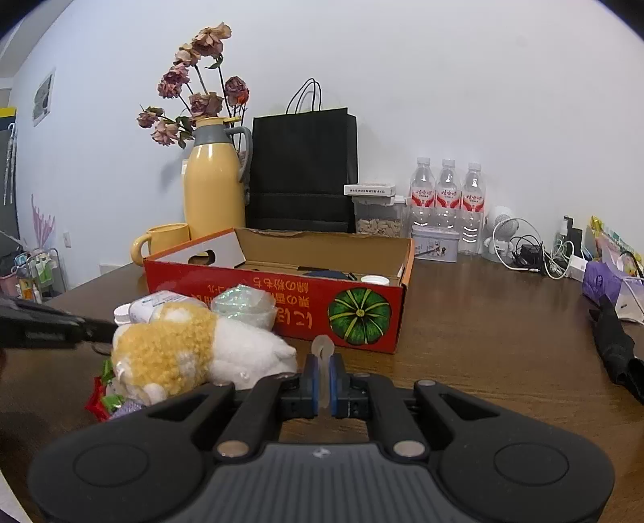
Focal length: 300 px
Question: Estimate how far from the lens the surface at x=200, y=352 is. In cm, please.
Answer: Roughly 18.7 cm.

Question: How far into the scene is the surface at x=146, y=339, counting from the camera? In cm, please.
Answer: Depth: 15.8 cm.

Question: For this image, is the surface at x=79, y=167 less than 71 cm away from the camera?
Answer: no

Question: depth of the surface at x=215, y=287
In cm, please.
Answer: It's roughly 31.3 cm from the lens.

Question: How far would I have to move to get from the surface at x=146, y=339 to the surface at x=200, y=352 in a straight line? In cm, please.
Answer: Somewhere around 4.0 cm.

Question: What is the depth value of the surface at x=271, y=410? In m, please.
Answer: It's 0.075 m away.

